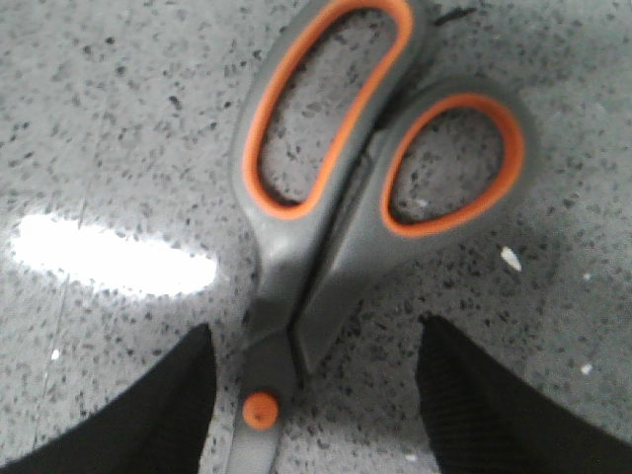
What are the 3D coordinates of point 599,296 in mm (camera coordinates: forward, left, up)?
(145, -83, -21)

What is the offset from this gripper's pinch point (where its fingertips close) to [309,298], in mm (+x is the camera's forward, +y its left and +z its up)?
(18, 4, 12)

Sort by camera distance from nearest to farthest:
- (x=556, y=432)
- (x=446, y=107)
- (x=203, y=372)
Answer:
(x=556, y=432), (x=203, y=372), (x=446, y=107)

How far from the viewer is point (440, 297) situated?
145mm

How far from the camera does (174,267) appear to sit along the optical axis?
0.469 ft

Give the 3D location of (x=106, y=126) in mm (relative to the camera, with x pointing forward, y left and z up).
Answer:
(140, 62, 29)

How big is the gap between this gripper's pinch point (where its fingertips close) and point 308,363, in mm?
21

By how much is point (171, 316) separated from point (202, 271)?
0.054 ft

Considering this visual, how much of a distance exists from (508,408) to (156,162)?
0.111m

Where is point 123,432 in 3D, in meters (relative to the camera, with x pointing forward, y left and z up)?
(0.072, 0.029, -0.030)

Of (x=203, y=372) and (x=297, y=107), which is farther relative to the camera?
(x=297, y=107)

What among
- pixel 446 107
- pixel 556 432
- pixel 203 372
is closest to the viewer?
pixel 556 432

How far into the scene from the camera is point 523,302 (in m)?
0.145

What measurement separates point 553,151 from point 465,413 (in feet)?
0.293

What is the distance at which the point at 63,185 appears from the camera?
14.1 centimetres

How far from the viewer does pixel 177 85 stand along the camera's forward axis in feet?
0.458

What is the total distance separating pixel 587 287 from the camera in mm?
145

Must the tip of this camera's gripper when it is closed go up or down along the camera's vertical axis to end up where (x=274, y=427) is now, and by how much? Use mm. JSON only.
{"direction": "down", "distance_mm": 26}

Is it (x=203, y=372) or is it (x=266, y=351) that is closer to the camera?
(x=203, y=372)

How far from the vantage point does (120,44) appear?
139 mm

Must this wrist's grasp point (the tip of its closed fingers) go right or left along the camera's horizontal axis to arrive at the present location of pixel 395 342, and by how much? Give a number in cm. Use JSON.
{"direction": "right", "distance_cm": 2.2}

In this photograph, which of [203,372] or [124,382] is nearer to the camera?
[203,372]

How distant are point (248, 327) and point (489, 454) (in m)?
0.078

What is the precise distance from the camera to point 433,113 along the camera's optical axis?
0.129 meters

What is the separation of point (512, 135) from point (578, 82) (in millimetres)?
31

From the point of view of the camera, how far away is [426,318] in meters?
0.145
